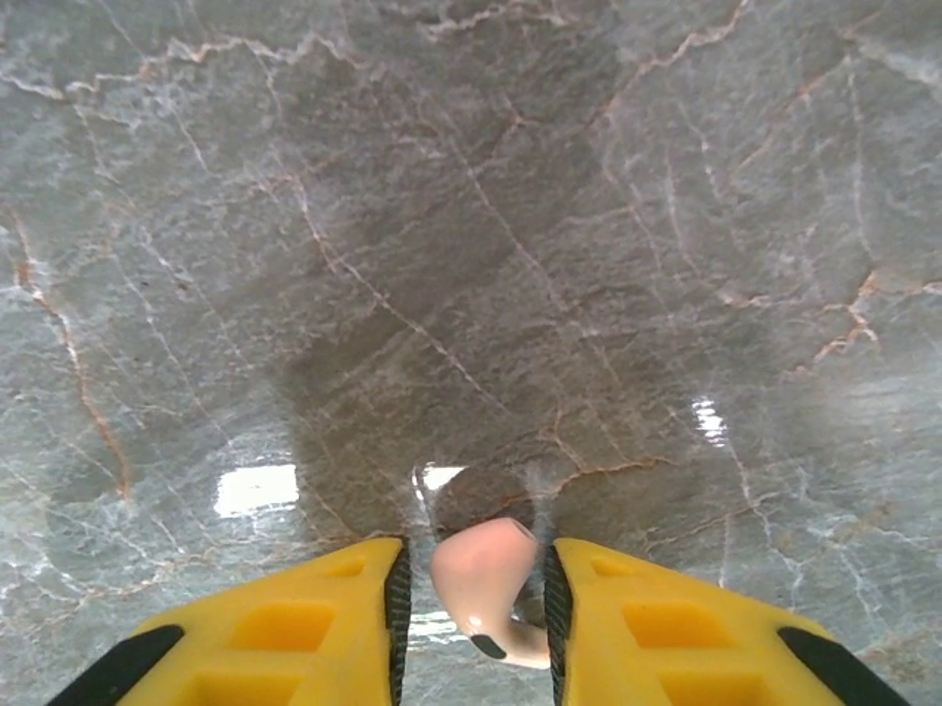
what depth is the pale pink earbud at pixel (x=482, y=565) at
Use meters.
Answer:
around 0.09 m
